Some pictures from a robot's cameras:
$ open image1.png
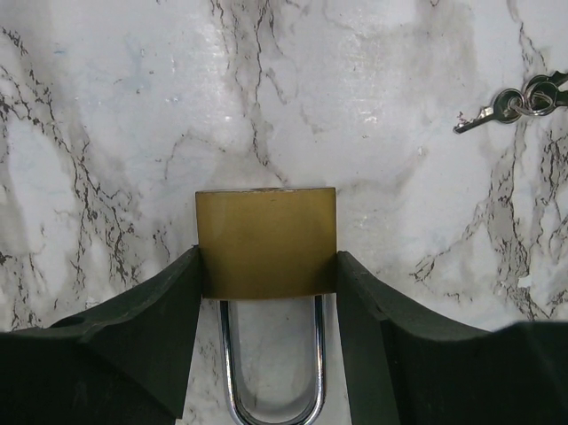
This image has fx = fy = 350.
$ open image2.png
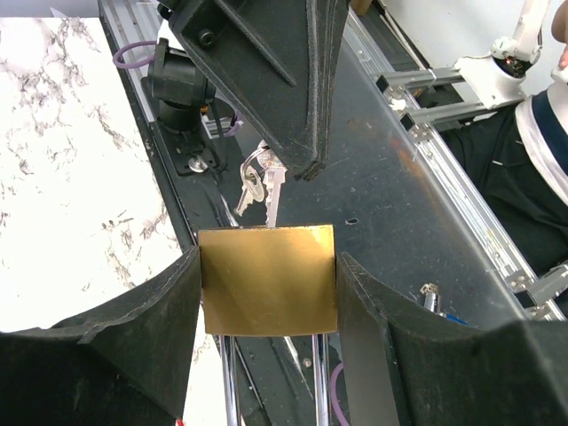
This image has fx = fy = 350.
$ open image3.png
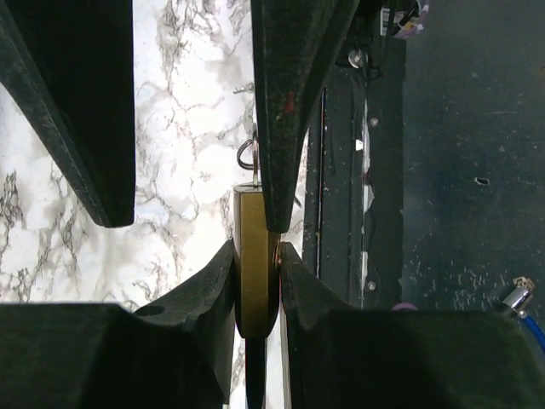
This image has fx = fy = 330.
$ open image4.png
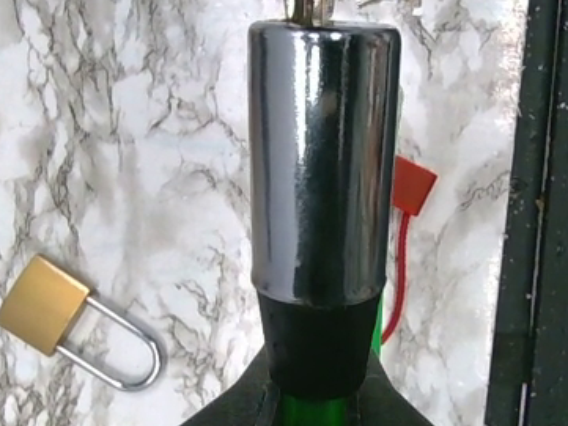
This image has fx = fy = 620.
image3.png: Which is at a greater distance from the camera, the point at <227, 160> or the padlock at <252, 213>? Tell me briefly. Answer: The point at <227, 160>, by depth.
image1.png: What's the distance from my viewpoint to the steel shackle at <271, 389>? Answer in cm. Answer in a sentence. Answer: It's roughly 16.5 cm from the lens.
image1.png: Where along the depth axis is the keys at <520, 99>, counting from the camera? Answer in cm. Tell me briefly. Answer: Maybe 15.4 cm.
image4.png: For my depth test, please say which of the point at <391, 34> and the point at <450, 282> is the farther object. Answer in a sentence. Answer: The point at <450, 282> is farther.
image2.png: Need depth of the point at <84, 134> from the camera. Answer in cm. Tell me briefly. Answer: Roughly 51.4 cm.
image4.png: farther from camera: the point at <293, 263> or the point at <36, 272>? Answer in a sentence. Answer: The point at <36, 272> is further away.
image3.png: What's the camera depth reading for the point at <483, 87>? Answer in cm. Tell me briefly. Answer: 53.1 cm from the camera.
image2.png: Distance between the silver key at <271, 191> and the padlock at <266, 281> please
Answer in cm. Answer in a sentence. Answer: It comes to 3.8 cm.
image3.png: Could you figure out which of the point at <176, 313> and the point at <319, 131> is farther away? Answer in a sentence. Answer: The point at <319, 131> is the more distant one.
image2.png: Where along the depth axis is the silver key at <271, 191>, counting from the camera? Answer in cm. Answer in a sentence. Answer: That's 15.0 cm.
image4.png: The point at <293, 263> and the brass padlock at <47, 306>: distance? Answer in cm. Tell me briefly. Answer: Approximately 38.0 cm.
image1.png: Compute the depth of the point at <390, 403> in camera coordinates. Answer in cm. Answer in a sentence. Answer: The point at <390, 403> sits about 7.9 cm away.
